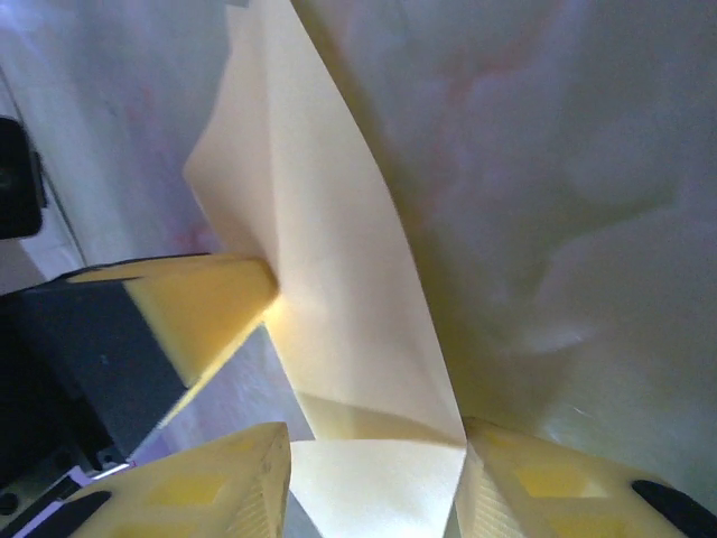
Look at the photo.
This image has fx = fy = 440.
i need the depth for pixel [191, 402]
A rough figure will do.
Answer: 0.35 meters
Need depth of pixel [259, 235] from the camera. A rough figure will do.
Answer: 0.14 meters
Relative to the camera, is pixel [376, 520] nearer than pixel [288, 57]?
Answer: nope
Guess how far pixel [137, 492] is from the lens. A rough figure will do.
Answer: 0.06 meters
